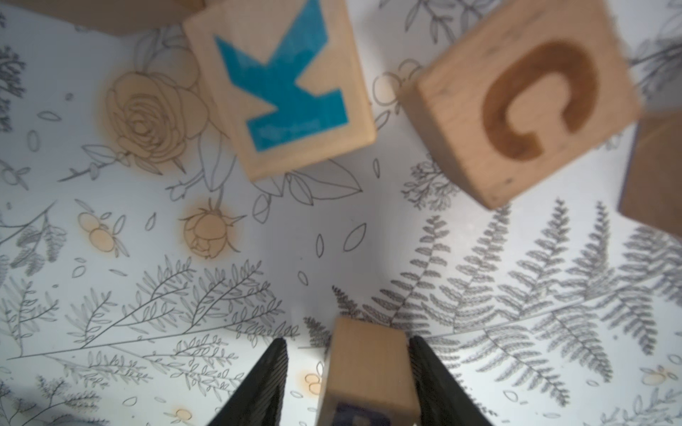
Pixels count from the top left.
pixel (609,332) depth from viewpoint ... 0.092 m
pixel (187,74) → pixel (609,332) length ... 0.172 m
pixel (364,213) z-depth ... 0.083 m
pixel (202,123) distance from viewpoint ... 0.077 m
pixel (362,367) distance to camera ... 0.077 m
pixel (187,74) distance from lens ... 0.073 m
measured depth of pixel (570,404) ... 0.105 m
